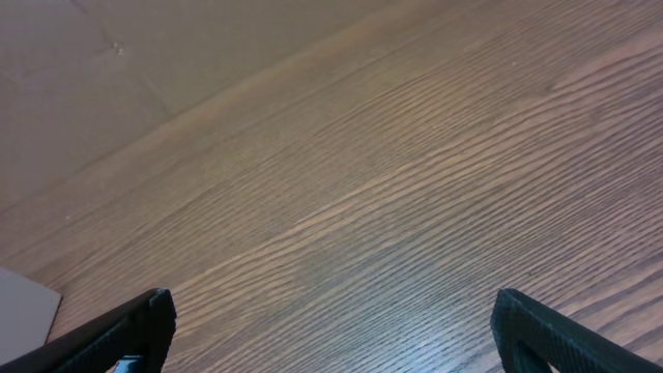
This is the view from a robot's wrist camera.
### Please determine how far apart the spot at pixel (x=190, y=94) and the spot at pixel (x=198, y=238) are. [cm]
The 3D distance between the spot at pixel (x=190, y=94) and the spot at pixel (x=198, y=238) comes to 32.6 centimetres.

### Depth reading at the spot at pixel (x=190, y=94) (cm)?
The spot at pixel (x=190, y=94) sits 57.5 centimetres from the camera.

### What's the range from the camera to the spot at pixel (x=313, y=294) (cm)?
The image puts the spot at pixel (x=313, y=294) at a depth of 25.6 centimetres.

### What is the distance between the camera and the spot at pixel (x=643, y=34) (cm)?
The spot at pixel (x=643, y=34) lies at roughly 31.1 centimetres from the camera.

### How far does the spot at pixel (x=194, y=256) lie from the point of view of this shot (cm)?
Looking through the camera, the spot at pixel (x=194, y=256) is about 33.2 centimetres away.

